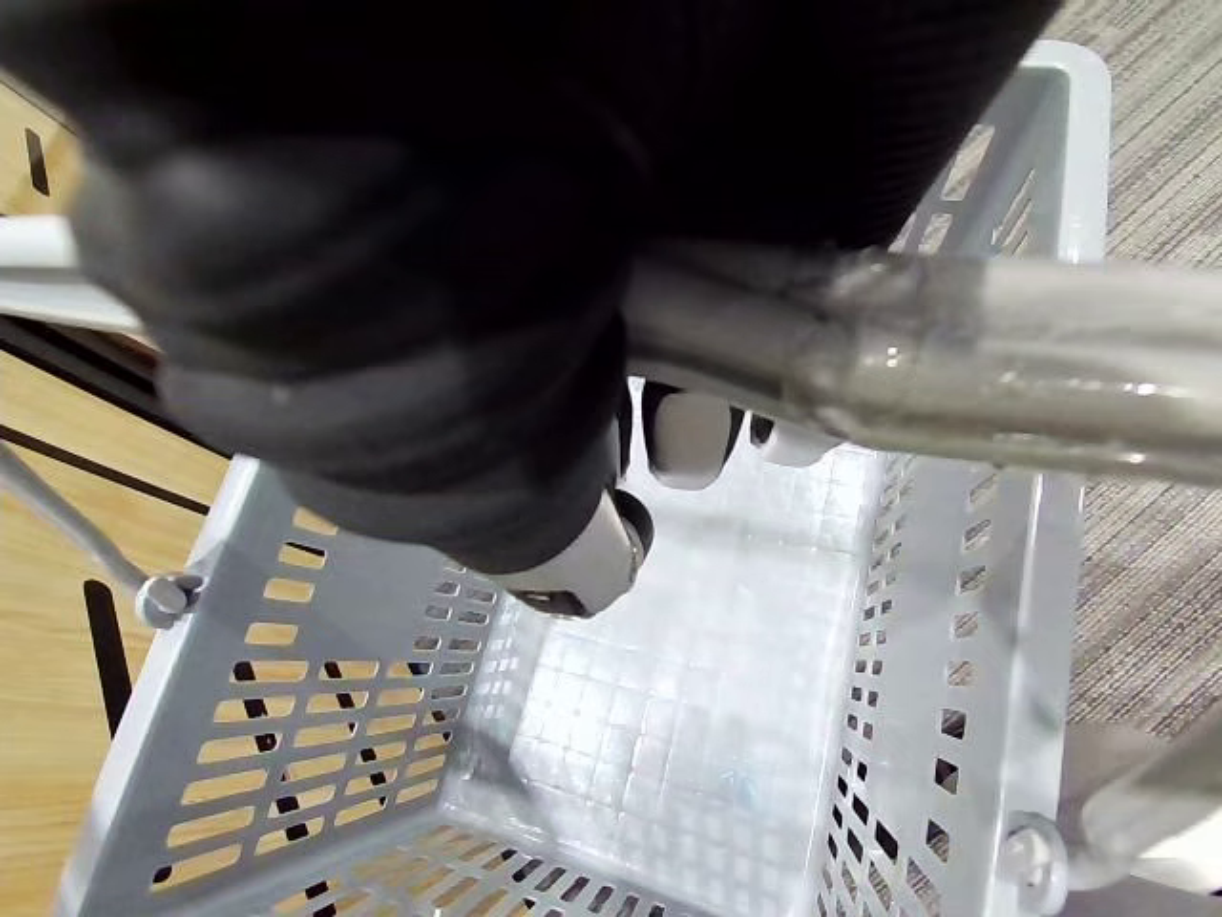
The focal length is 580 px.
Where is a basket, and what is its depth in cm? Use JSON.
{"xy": [812, 721], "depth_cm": 31.8}
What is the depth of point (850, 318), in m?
0.052
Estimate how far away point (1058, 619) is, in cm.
13.5
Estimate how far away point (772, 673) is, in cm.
33.0
